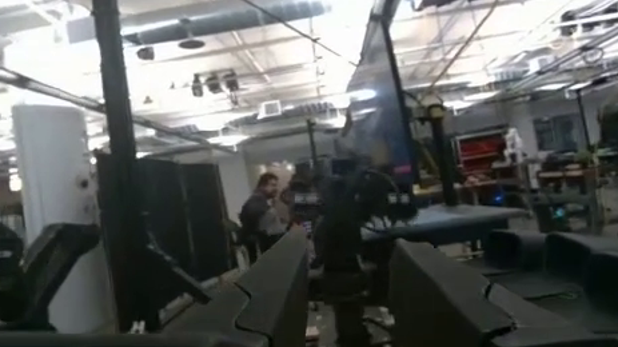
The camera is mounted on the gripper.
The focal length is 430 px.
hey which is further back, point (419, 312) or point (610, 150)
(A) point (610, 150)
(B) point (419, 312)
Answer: A
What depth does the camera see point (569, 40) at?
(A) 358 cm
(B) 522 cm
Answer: B
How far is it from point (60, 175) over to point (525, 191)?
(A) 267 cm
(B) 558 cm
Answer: B
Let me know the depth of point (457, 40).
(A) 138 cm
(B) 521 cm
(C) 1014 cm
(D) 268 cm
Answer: B
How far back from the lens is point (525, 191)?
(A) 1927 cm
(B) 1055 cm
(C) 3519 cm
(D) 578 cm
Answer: D
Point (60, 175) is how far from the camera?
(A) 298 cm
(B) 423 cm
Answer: B
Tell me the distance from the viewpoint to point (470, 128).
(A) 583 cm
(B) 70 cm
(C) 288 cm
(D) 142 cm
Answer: A
